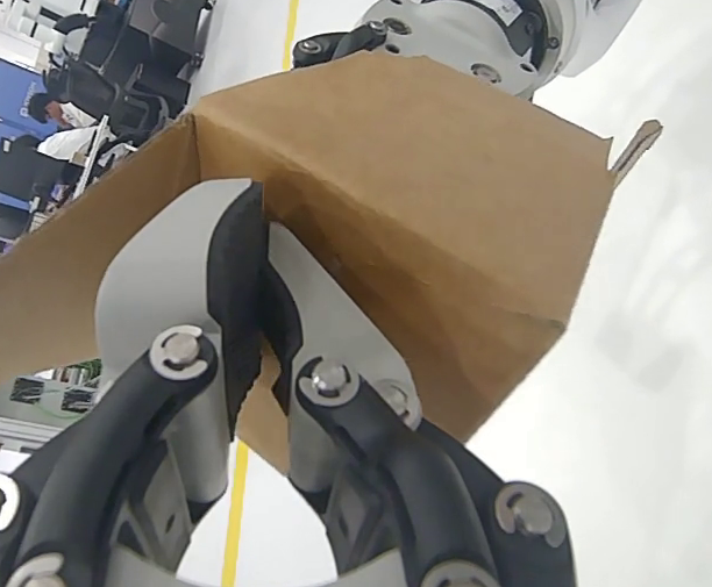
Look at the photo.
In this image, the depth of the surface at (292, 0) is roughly 3.0 metres.
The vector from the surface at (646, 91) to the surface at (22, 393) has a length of 3.1 metres.
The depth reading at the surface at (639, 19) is 0.5 metres.
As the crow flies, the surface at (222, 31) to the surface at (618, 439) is 4.2 metres.
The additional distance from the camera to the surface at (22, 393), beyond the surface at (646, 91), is 2.2 metres.
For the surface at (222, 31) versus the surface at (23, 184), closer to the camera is the surface at (23, 184).
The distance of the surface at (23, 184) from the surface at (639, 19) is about 3.2 metres.
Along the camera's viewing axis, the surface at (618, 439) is 0.5 metres out.
